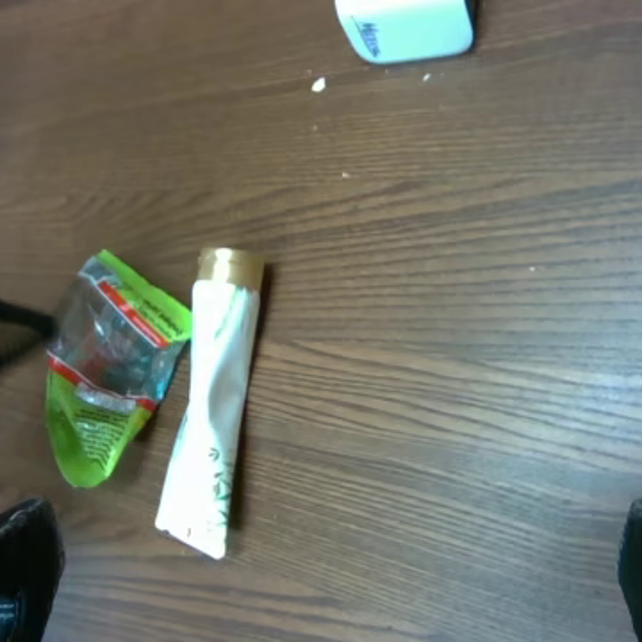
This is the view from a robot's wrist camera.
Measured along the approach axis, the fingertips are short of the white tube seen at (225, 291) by 30.6 centimeters.
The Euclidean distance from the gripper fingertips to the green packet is 40.3 centimeters.
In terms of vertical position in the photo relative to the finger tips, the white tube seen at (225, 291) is further up.
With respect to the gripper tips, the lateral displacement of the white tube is 8.1 centimeters to the left.
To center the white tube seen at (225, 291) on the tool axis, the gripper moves 8.1 centimeters to the left and 8.1 centimeters down.
